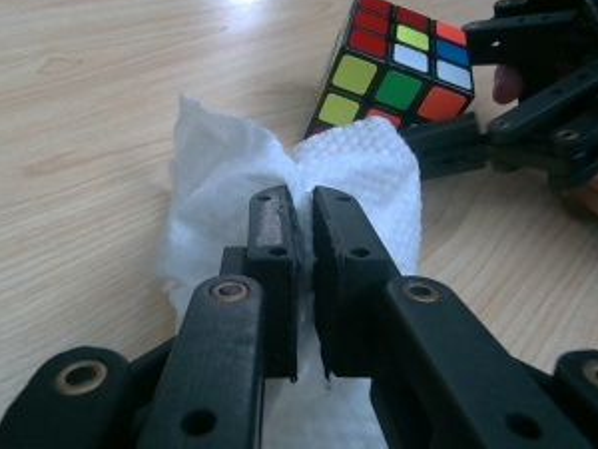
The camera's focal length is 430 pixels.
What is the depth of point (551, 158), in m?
0.15
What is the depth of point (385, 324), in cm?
6.9
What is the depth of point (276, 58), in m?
0.25
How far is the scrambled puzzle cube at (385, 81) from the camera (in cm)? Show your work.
True size ≈ 5.7 cm
Opposite edges: (329, 62), (465, 108)
Size in the image = sqrt((465 - 329)^2 + (108 - 62)^2) = 144 px
Distance from the camera = focal length * true size / size in the image = 430 * 5.7 / 144 = 17.0 cm
